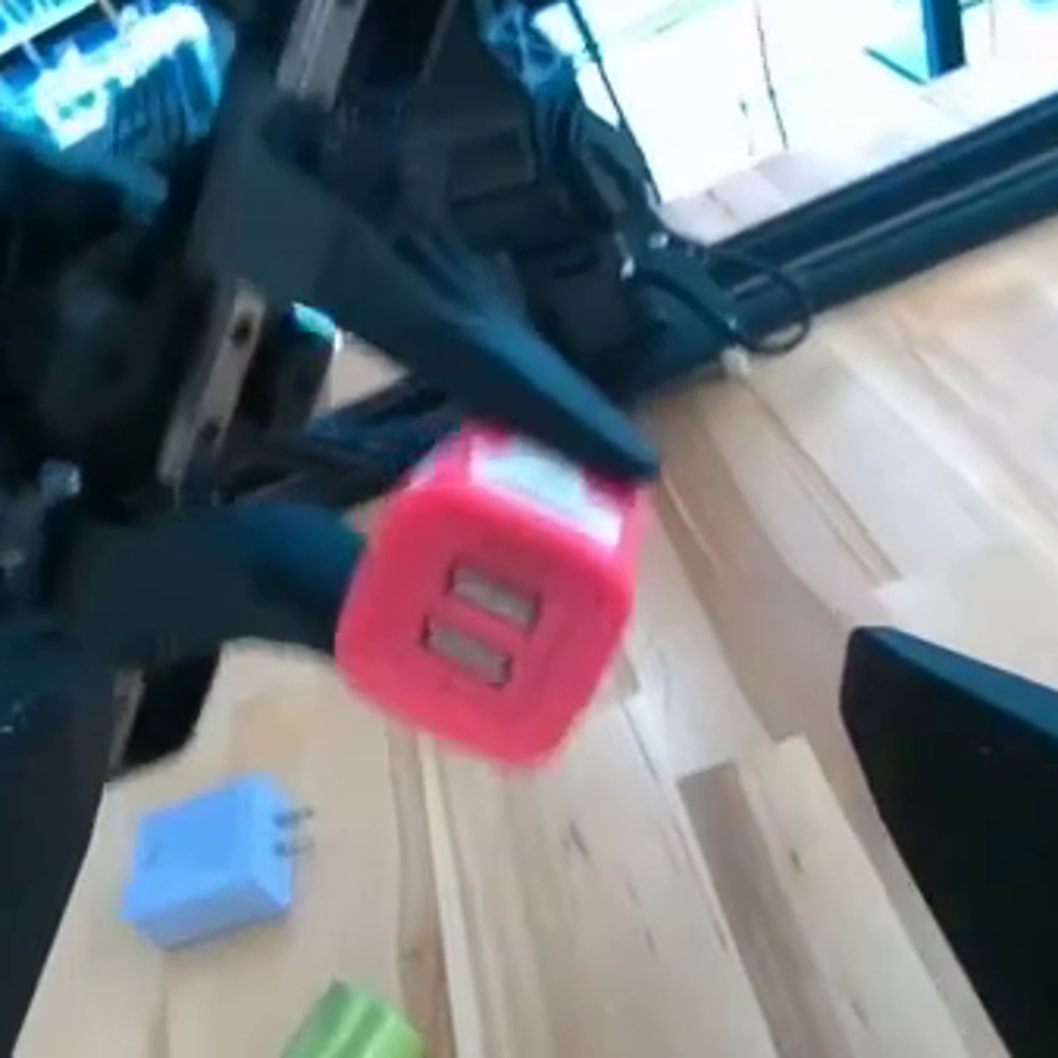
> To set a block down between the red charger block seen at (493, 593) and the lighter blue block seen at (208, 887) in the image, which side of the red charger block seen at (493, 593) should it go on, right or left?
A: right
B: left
B
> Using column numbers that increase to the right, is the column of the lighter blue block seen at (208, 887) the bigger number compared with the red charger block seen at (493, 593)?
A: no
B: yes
A
